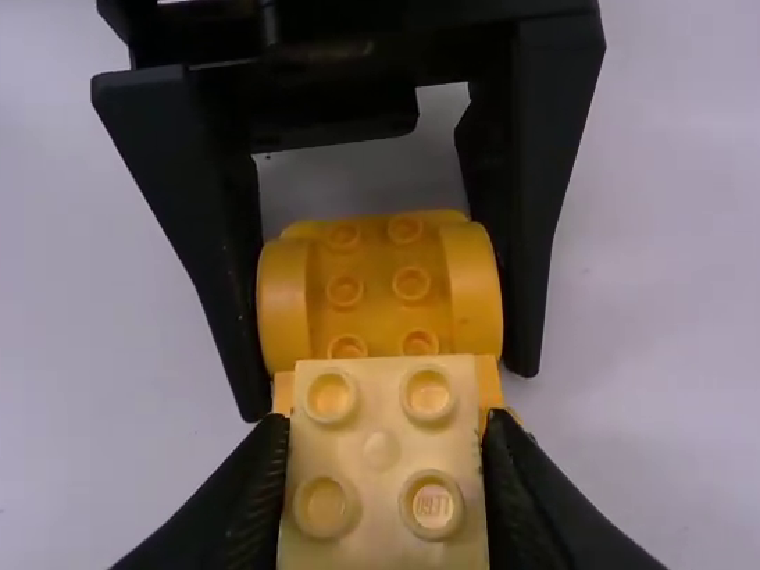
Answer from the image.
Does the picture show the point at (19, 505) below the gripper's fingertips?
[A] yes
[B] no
A
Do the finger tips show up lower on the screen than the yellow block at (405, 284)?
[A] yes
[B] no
A
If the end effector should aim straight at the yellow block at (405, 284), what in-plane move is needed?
0.5 cm to the right / 0.8 cm up
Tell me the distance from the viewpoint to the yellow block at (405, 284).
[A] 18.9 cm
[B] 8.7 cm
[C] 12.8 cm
C
